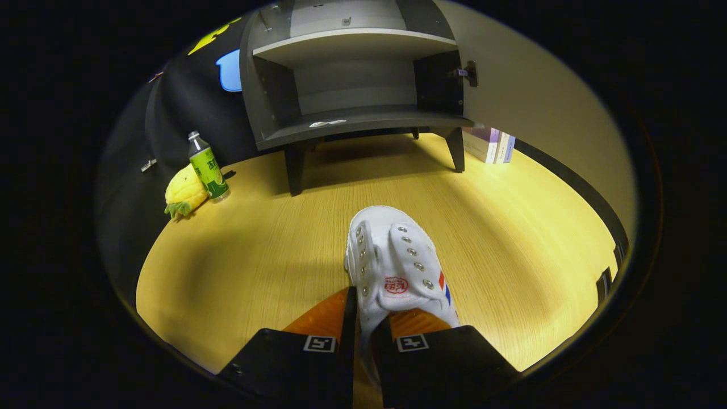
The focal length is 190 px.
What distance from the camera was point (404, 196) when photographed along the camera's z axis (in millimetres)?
280

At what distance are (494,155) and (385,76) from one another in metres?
0.366

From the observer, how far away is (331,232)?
232mm

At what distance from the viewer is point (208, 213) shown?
0.296 metres

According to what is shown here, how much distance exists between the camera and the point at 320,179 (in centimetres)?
34.4

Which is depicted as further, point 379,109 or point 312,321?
point 379,109

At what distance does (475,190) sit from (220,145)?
77.5 centimetres

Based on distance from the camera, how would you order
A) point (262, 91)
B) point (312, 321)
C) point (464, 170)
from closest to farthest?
point (312, 321) → point (262, 91) → point (464, 170)

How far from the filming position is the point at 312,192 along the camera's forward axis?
0.309m

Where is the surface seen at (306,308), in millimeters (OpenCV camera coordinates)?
(-59, 106, 149)

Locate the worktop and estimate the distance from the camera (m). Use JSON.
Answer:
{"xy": [255, 255], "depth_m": 0.204}

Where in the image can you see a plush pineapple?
[184, 193]

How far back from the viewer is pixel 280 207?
0.935 feet

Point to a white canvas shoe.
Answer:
[398, 267]

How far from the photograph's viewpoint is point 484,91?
0.170 meters

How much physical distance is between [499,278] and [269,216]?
1.085 ft

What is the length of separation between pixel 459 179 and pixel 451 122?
0.123m

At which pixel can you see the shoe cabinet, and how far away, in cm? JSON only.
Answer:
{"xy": [352, 85], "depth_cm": 38.4}

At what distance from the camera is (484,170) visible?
333 mm

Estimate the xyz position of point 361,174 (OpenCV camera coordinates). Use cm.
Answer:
(-1.2, -8.2, 34.5)

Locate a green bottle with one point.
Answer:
[207,167]
